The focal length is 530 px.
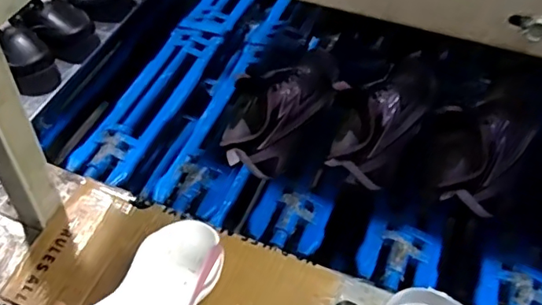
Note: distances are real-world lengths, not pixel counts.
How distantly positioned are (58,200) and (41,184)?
0.053 meters

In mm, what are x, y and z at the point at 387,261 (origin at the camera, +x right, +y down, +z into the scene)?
(138, 131, 646)

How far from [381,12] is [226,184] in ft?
1.224

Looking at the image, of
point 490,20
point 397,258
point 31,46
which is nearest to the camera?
point 490,20

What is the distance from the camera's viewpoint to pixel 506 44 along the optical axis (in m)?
0.387

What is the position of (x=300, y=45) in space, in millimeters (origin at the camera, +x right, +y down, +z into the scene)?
(48, -180, 920)

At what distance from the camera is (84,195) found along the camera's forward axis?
0.634 m

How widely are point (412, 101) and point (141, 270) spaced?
18.06 inches

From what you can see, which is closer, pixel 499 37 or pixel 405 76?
pixel 499 37

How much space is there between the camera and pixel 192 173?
712 mm

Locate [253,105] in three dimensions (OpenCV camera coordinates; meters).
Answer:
(-0.025, -0.063, 0.720)

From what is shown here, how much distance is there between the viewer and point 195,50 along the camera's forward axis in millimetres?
906

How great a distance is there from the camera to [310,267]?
1.938 ft

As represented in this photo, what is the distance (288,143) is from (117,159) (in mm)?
245

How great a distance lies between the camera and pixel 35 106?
733 mm

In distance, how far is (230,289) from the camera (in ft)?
1.850

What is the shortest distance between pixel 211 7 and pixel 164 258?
0.600 meters

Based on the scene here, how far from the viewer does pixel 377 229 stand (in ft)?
2.234

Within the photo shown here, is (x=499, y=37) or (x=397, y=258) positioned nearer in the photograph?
(x=499, y=37)

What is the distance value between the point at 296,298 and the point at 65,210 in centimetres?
29.3

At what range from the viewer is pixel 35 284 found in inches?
21.70

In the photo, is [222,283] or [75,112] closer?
[222,283]

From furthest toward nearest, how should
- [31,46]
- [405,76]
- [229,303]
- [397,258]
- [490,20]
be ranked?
[405,76], [31,46], [397,258], [229,303], [490,20]
